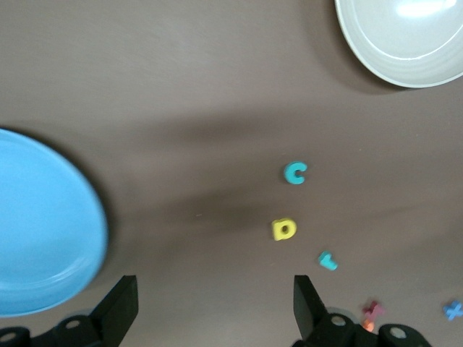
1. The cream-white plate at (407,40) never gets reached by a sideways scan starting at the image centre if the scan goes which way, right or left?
Left
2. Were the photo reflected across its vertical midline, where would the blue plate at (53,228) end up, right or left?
Right
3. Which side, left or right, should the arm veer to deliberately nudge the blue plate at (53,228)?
Left
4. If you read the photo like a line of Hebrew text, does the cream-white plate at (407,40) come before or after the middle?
Before
